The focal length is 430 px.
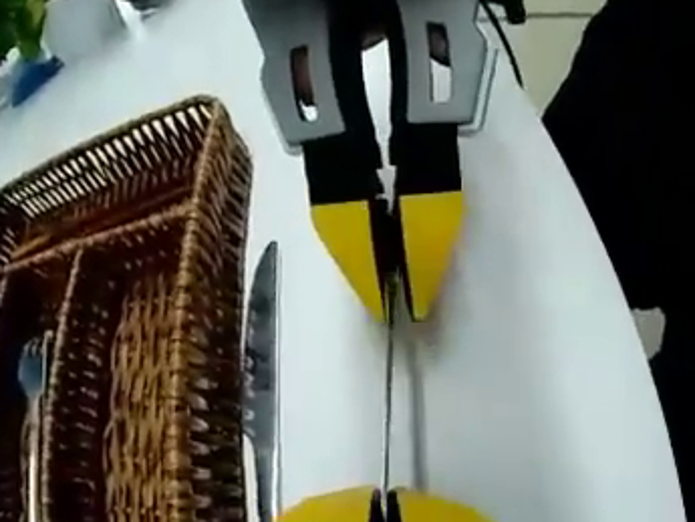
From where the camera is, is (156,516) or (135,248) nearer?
(156,516)

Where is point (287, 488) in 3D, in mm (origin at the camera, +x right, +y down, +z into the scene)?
(-29, 99, 167)

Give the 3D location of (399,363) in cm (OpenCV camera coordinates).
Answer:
(2.3, 4.6, 18.7)

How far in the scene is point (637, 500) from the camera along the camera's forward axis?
0.13 meters

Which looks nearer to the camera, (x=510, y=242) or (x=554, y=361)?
(x=554, y=361)

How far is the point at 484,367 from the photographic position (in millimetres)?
177

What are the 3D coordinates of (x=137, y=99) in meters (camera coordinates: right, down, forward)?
(-0.220, -0.167, 0.381)

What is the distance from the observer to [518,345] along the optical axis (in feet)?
0.59

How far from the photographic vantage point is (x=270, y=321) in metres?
0.21

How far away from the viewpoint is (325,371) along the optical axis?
193 mm

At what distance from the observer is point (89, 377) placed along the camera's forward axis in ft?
0.64

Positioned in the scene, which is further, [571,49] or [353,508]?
[571,49]

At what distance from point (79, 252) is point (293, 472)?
164mm

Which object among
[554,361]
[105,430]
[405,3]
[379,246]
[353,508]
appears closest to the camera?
[353,508]

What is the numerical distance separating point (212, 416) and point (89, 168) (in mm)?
229

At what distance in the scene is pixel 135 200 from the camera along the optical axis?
28.0 cm

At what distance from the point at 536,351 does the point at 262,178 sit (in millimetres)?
193

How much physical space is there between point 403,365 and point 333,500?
9.6 centimetres

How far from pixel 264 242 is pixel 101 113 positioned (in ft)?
1.02

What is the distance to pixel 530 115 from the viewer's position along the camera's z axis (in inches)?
9.95

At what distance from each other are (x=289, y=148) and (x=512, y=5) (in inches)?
3.94

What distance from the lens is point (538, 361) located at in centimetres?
17.3

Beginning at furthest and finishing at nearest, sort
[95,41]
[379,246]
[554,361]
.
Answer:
[95,41] > [554,361] > [379,246]
